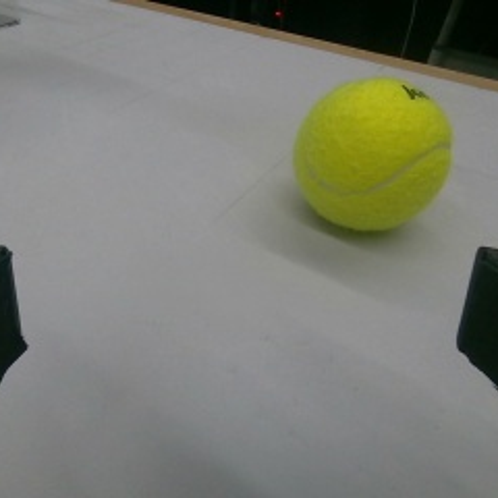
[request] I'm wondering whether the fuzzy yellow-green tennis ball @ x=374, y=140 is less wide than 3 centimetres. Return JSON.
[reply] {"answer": false}
